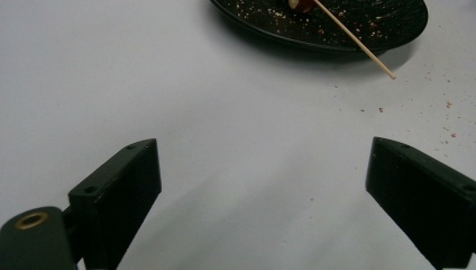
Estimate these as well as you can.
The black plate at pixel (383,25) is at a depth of 8.5 in.
